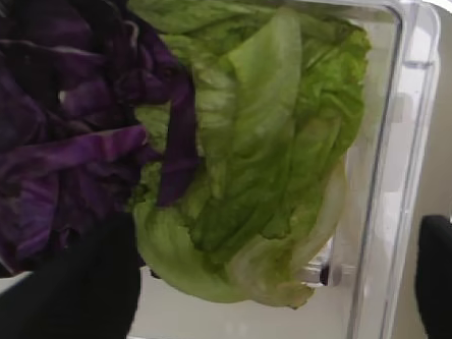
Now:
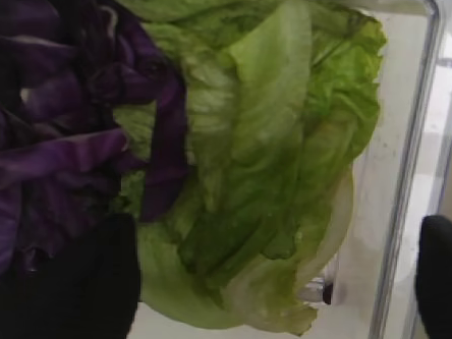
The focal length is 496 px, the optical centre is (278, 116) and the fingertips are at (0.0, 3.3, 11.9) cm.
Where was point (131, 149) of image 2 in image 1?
[150, 142]
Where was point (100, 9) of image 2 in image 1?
[124, 23]
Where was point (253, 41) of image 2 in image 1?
[249, 48]
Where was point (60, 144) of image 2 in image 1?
[90, 138]
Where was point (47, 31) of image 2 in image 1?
[81, 42]
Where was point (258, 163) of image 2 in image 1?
[256, 154]
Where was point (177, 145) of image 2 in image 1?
[189, 139]
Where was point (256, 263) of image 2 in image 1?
[255, 242]
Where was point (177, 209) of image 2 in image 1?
[190, 196]
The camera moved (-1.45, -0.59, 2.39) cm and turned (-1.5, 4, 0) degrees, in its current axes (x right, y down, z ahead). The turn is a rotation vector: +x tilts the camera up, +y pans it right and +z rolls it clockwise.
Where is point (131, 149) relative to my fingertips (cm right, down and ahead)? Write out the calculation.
Same point in image 1: (150, 142)
Lens distortion: small
Without the rotation = (150, 142) rotated by (1.5, -4, 0) degrees = (112, 129)
Disparity in y = 129 - 149 = -20 px
Pixels from centre = 129 - 116 = 13 px
Depth = (focal length × move down - pixels from centre × move ahead) / disparity = (496 × (-0.59) - 13 × 2.39) / (-20) = (-292.64 - 31.07) / (-20) = -323.71 / (-20) = 16.2 cm
Right of the camera = (x - centre x) × depth / focal length = (131 - 278) × 16.2 / 496 = -4.8 cm
Down from the camera = (y - centre y) × depth / focal length = (149 - 116) × 16.2 / 496 = 1.1 cm
From the fingertips = (right, down, depth) - fingertips = (-4.8, 1.1, 16.2) - (0.0, 3.3, 11.9) = (-4.8, -2.2, 4.3) cm
Between the fingers? no
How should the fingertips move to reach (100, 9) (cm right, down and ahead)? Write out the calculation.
Same point in image 1: (124, 23)
Lens distortion: small
Without the rotation = (124, 23) rotated by (1.5, -4, 0) degrees = (84, 7)
Disparity in x = 84 - 100 = -16 px
Pixels from centre = 84 - 278 = -194 px
Depth = (focal length × move right - pixels from centre × move ahead) / disparity = (496 × (-1.45) - (-194) × 2.39) / (-16) = (-719.2 - (-463.66)) / (-16) = -255.54 / (-16) = 16.0 cm
Right of the camera = (x - centre x) × depth / focal length = (100 - 278) × 16.0 / 496 = -5.7 cm
Down from the camera = (y - centre y) × depth / focal length = (9 - 116) × 16.0 / 496 = -3.5 cm
From the fingertips = (right, down, depth) - fingertips = (-5.7, -3.5, 16.0) - (0.0, 3.3, 11.9) = (-5.7, -6.8, 4.1) cm
Between the fingers? no
